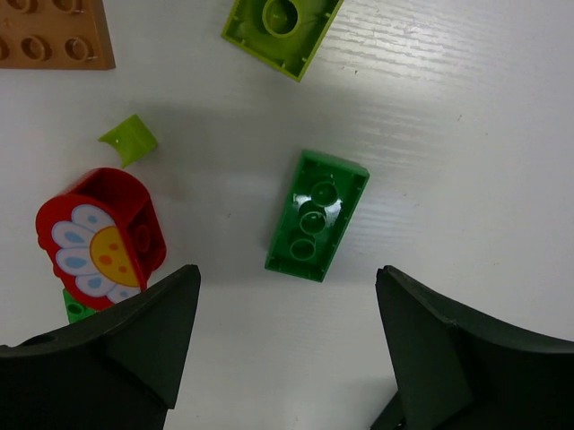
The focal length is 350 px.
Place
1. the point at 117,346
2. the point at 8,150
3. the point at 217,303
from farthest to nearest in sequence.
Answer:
the point at 217,303 > the point at 8,150 > the point at 117,346

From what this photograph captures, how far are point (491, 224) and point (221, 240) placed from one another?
143 mm

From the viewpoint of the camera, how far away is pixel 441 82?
15.0 centimetres

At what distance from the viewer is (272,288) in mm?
203

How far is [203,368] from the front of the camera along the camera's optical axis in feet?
0.774

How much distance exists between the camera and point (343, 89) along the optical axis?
15.0cm

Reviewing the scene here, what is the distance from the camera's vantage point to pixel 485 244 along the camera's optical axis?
19.1cm

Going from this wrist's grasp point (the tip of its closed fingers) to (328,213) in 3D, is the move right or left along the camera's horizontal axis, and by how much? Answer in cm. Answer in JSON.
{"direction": "right", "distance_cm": 2.0}

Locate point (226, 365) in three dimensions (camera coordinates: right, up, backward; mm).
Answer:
(-45, -97, -235)

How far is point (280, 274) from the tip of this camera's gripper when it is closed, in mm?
51

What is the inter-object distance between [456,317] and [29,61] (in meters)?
0.173

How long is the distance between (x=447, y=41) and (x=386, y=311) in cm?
11.1

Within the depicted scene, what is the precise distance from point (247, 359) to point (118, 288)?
0.106 m

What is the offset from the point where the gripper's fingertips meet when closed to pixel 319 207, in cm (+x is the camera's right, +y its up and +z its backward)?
(1.5, 2.7, -1.8)

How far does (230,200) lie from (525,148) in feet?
0.470

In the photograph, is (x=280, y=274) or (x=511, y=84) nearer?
(x=511, y=84)

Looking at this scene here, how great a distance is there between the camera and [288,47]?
0.418 ft

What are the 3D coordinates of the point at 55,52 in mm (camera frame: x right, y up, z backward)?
(-92, 65, -135)

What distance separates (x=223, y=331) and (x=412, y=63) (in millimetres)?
179

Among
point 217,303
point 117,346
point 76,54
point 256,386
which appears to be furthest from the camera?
point 256,386

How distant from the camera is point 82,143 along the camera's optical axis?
0.524 ft

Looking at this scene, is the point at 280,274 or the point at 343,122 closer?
the point at 343,122

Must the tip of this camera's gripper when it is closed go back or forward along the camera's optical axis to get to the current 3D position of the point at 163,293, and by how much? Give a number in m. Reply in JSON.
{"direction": "back", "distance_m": 0.043}

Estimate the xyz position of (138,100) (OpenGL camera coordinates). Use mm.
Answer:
(-67, 51, -151)

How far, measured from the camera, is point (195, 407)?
0.257 meters

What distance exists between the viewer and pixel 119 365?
3.08 inches

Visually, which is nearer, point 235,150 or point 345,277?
point 235,150
